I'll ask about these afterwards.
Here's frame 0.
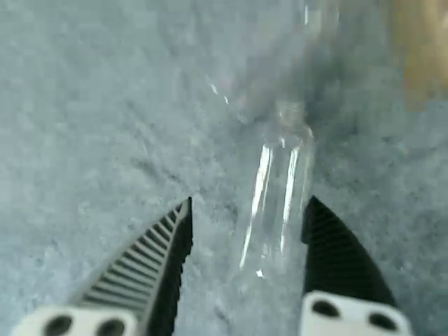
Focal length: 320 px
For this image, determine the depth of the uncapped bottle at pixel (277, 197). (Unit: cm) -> 21
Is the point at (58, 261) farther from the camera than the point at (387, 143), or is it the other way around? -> point at (58, 261)
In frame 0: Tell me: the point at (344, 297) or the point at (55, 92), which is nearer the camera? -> point at (344, 297)
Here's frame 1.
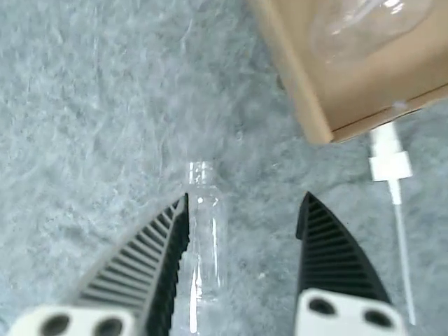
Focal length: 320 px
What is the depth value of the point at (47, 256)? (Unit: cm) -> 25
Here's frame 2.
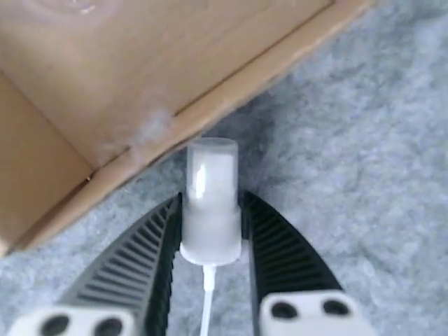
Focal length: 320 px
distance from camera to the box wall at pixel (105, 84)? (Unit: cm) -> 11
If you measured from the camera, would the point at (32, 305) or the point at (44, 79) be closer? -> point at (44, 79)
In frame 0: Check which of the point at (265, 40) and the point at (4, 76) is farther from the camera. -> point at (4, 76)
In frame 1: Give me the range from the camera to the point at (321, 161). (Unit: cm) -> 22
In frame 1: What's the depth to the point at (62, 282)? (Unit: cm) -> 25
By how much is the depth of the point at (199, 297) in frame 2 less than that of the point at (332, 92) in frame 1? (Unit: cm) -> 10
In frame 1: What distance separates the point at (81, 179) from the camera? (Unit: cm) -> 25
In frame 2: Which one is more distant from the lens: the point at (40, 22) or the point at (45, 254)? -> point at (45, 254)
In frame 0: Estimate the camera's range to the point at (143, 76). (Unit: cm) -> 23
